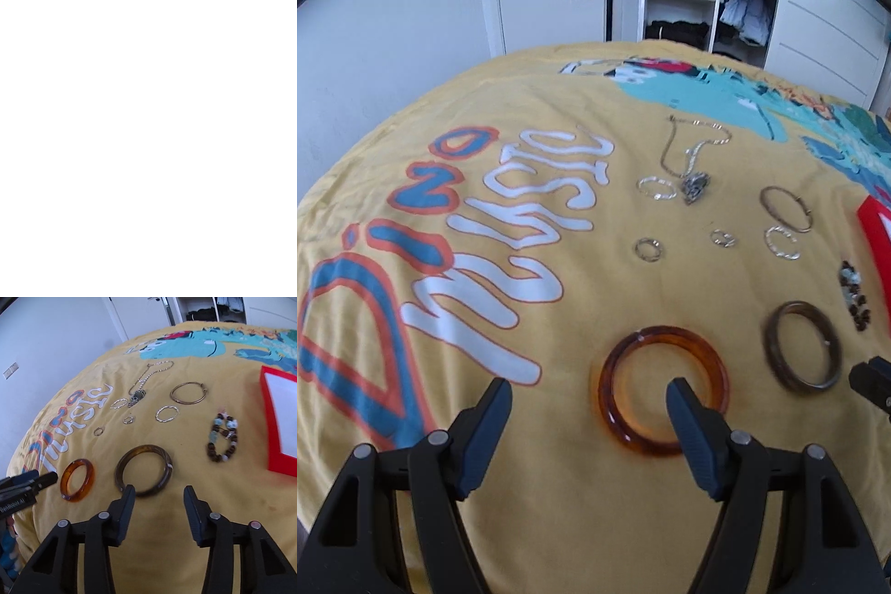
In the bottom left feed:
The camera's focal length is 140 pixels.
- Is the gap between the camera and the point at (241, 384) smaller than 10 centimetres?
a. Yes b. No
- b
- in the picture how much farther away the point at (206, 342) is than the point at (156, 373)
a. 2.0 centimetres b. 3.8 centimetres c. 7.0 centimetres d. 13.0 centimetres
- c
- Tell me the distance between the camera and the yellow bedspread seen at (178, 525).
a. 12.5 centimetres b. 4.1 centimetres c. 2.3 centimetres d. 7.1 centimetres
- a
- What is the direct line distance between the yellow bedspread seen at (178, 525) and the point at (202, 531)?
a. 7.0 centimetres b. 14.1 centimetres
- a
- I wonder if the point at (134, 344) is further away from the camera than the point at (241, 474).
a. Yes b. No
- a
- how far away is the red box seen at (270, 434) from the camera in this shot
a. 13.2 centimetres b. 19.5 centimetres
- a
- Give me the range from the camera to the point at (202, 531).
a. 6.4 centimetres b. 10.2 centimetres
- a
- I want to know how far the point at (123, 517) is from the camera.
a. 7.9 centimetres b. 15.9 centimetres
- a
